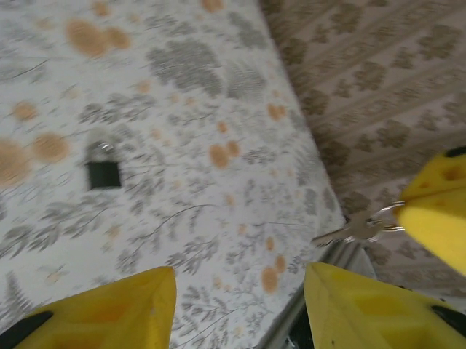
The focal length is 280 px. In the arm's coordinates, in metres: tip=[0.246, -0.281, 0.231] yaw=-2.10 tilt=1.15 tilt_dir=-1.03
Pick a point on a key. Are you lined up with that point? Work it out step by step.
Key: pixel (357, 229)
Where the gripper would land if it went straight down: (47, 303)
Gap right in the image ≈ 0.077 m
Gap up in the image ≈ 0.030 m
Image right, in the arm's axes = (cos(yaw), sin(yaw)) = (cos(-2.10), sin(-2.10)) = (-0.505, -0.863)
Image up, in the arm's axes = (-sin(yaw), cos(yaw)) = (0.863, -0.505)
Move = gap right · image right + gap up · image up = 0.077 · (-0.505, -0.863) + 0.030 · (0.863, -0.505) = (-0.013, -0.082) m
Target = tip + move = (0.246, -0.281) + (-0.013, -0.082) = (0.233, -0.363) m
Distance to move = √((-0.013)² + (-0.082)²) = 0.083 m
Lined up (within 0.02 m)? 0.083 ≥ 0.02, so no
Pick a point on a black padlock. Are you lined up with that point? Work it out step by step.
Black padlock: pixel (103, 172)
Where the gripper would land if it went straight down: (47, 303)
Gap right in the image ≈ 0.014 m
Gap up in the image ≈ 0.118 m
Image right, in the arm's axes = (cos(yaw), sin(yaw)) = (cos(-2.10), sin(-2.10)) = (-0.505, -0.863)
Image up, in the arm's axes = (-sin(yaw), cos(yaw)) = (0.863, -0.505)
Move = gap right · image right + gap up · image up = 0.014 · (-0.505, -0.863) + 0.118 · (0.863, -0.505) = (0.095, -0.072) m
Target = tip + move = (0.246, -0.281) + (0.095, -0.072) = (0.341, -0.353) m
Distance to move = √(0.095² + (-0.072)²) = 0.119 m
Lined up (within 0.02 m)? 0.119 ≥ 0.02, so no
